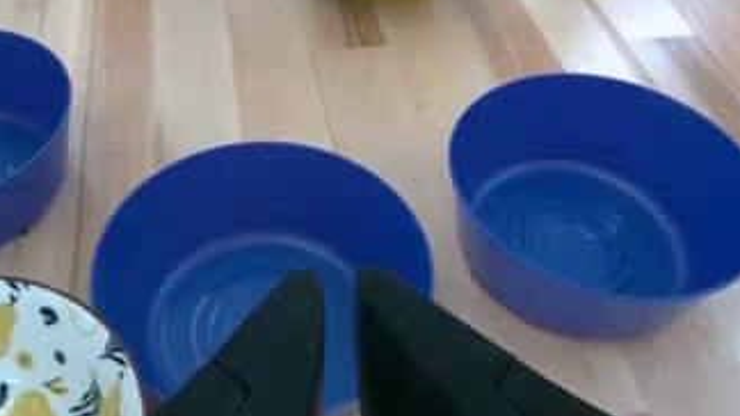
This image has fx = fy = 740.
Input: So how far away from us is the point at (x=615, y=97) in this picture?
A: 35.5 centimeters
B: 51.1 centimeters
Output: A: 35.5 centimeters
Input: what is distance of the point at (x=254, y=293) to the camera
A: 169.1 centimeters
B: 55.1 centimeters
C: 96.5 centimeters
D: 31.5 centimeters
Output: D: 31.5 centimeters
Input: So how far away from us is the point at (x=430, y=94) in this picture?
A: 41.1 centimeters
B: 88.1 centimeters
Output: A: 41.1 centimeters
Input: From the camera, how far is the point at (x=690, y=78)?
A: 22.7 centimeters
B: 83.6 centimeters
C: 11.8 centimeters
D: 43.5 centimeters
Output: D: 43.5 centimeters
Input: Say how far the point at (x=416, y=312) is from the point at (x=430, y=94).
A: 49.8 centimeters
B: 33.0 centimeters
C: 75.3 centimeters
D: 21.8 centimeters
Output: B: 33.0 centimeters
Input: I'd like to know the distance between the point at (x=615, y=97) and the point at (x=690, y=78).
A: 16.3 centimeters
B: 10.6 centimeters
C: 4.5 centimeters
D: 6.9 centimeters
Output: B: 10.6 centimeters
